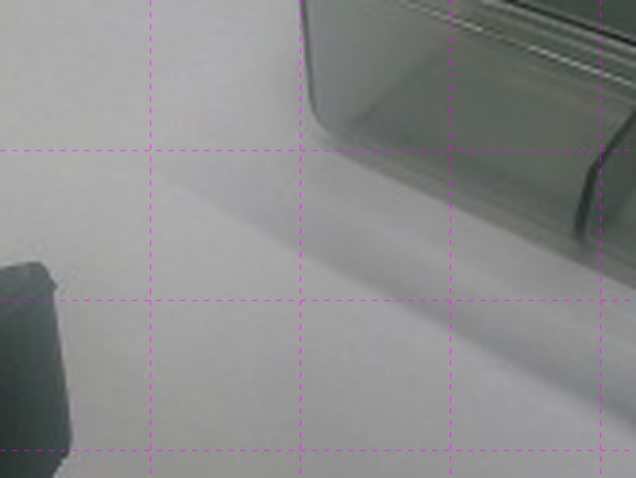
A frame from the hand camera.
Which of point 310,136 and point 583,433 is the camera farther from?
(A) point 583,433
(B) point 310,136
B
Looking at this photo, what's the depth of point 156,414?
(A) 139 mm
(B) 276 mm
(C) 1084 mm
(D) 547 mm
A
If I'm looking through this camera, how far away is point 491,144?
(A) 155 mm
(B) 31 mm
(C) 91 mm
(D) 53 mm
A
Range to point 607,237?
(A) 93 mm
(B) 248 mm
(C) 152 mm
C
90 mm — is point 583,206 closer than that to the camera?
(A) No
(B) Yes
A
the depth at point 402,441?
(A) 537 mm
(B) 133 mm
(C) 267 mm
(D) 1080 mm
B
